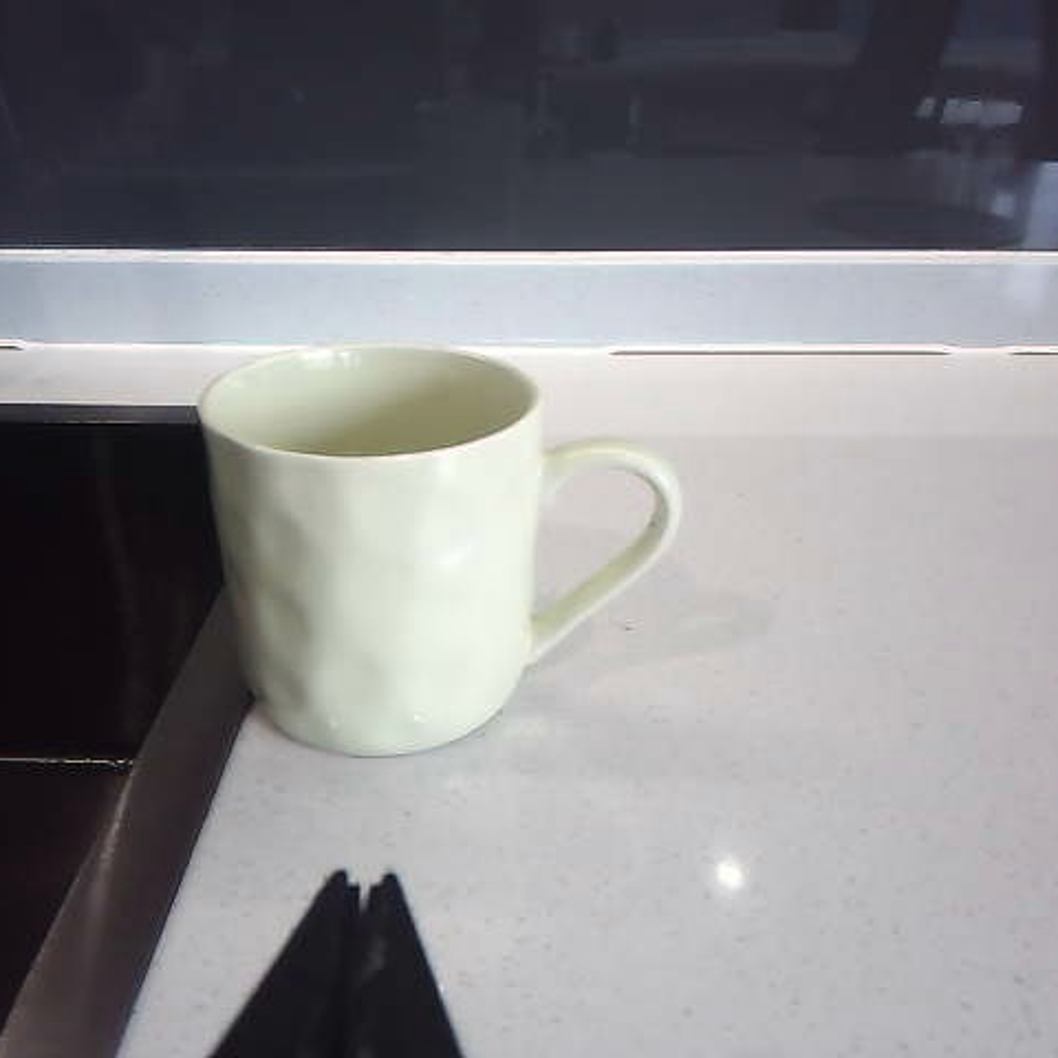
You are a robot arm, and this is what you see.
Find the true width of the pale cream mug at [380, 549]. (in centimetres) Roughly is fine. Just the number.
12
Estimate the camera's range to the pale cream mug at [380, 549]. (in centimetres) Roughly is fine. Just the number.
24
